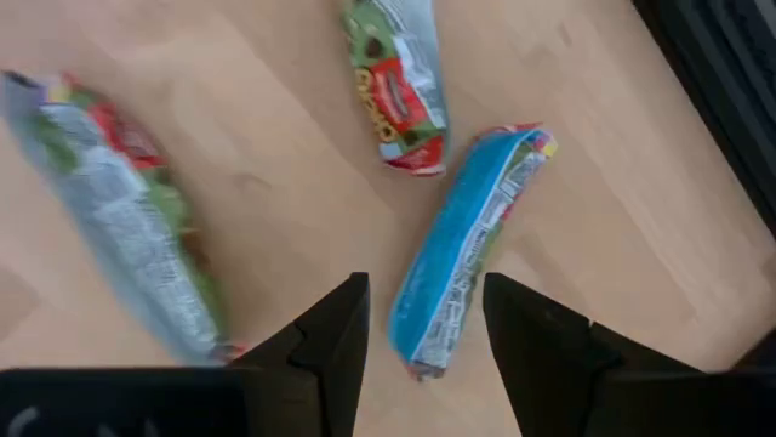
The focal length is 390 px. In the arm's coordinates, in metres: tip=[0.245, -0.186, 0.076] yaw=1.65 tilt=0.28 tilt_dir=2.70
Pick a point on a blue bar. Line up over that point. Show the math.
Blue bar: at (467, 262)
Going straight down, the gripper lands at: (387, 239)
Gap right in the picture ≈ 0.029 m
Gap up in the picture ≈ -0.005 m
Picture right, in the arm's axes = (cos(yaw), sin(yaw)) = (cos(1.65), sin(1.65)) = (-0.079, 0.997)
Picture up, in the arm's axes = (-sin(yaw), cos(yaw)) = (-0.997, -0.079)
Move = gap right × picture right + gap up × picture up = 0.029 × (-0.079, 0.997) + (-0.005) × (-0.997, -0.079) = (0.003, 0.029) m
Target = tip + move = (0.245, -0.186) + (0.003, 0.029) = (0.248, -0.157) m
Length of the move = √(0.003² + 0.029²) = 0.029 m
Lined up already (within 0.02 m)? 0.029 ≥ 0.02, so no
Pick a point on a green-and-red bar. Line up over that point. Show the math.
Green-and-red bar: at (394, 84)
Going straight down, the gripper lands at: (387, 239)
Gap right in the picture ≈ -0.001 m
Gap up in the picture ≈ 0.066 m
Picture right, in the arm's axes = (cos(yaw), sin(yaw)) = (cos(1.65), sin(1.65)) = (-0.079, 0.997)
Picture up, in the arm's axes = (-sin(yaw), cos(yaw)) = (-0.997, -0.079)
Move = gap right × picture right + gap up × picture up = -0.001 × (-0.079, 0.997) + 0.066 × (-0.997, -0.079) = (-0.066, -0.006) m
Target = tip + move = (0.245, -0.186) + (-0.066, -0.006) = (0.179, -0.192) m
Length of the move = √((-0.066)² + (-0.006)²) = 0.066 m
Lined up already (within 0.02 m)? 0.066 ≥ 0.02, so no
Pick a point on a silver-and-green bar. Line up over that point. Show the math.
Silver-and-green bar: at (121, 219)
Going straight down, the gripper lands at: (387, 239)
Gap right in the picture ≈ -0.106 m
Gap up in the picture ≈ 0.014 m
Picture right, in the arm's axes = (cos(yaw), sin(yaw)) = (cos(1.65), sin(1.65)) = (-0.079, 0.997)
Picture up, in the arm's axes = (-sin(yaw), cos(yaw)) = (-0.997, -0.079)
Move = gap right × picture right + gap up × picture up = -0.106 × (-0.079, 0.997) + 0.014 × (-0.997, -0.079) = (-0.006, -0.107) m
Target = tip + move = (0.245, -0.186) + (-0.006, -0.107) = (0.239, -0.293) m
Length of the move = √((-0.006)² + (-0.107)²) = 0.107 m
Lined up already (within 0.02 m)? 0.107 ≥ 0.02, so no
